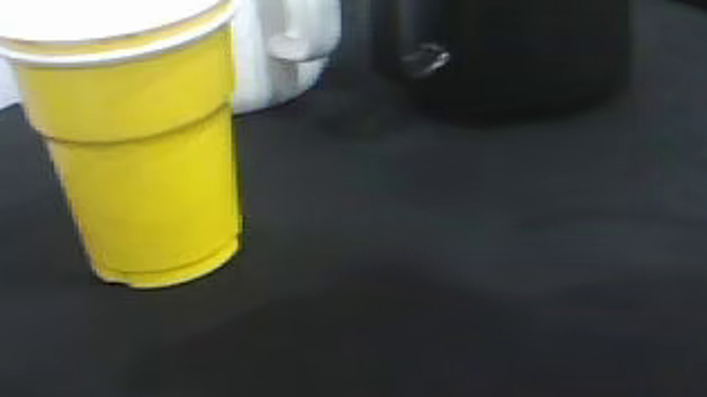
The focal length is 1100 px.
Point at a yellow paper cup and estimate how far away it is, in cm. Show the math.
Location: (120, 48)
Edge pixels: (35, 127), (230, 116)
Size in the image = √((230 - 35)² + (127 - 116)²) = 195 px
Physical size ≈ 5.5 cm
Depth = focal length · physical size / size in the image = 1100 · 5.5 / 195 = 31.0 cm
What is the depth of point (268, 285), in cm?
32.2
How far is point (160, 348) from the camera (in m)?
0.301
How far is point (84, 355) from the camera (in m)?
0.302
